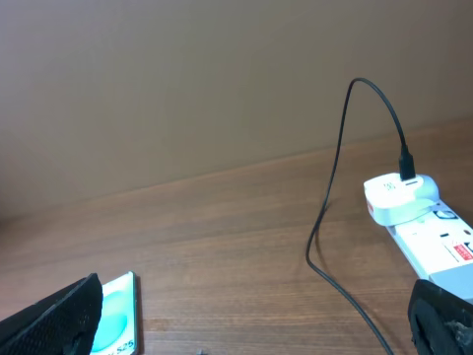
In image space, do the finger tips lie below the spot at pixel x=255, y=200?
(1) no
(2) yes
2
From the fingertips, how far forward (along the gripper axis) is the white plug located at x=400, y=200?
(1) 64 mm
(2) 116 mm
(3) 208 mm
3
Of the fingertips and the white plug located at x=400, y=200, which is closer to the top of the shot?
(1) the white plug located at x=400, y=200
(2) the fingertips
1
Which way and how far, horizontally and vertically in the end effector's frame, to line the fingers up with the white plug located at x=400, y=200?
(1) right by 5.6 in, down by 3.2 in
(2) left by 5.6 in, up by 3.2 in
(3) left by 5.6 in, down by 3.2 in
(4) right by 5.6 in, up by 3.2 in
1
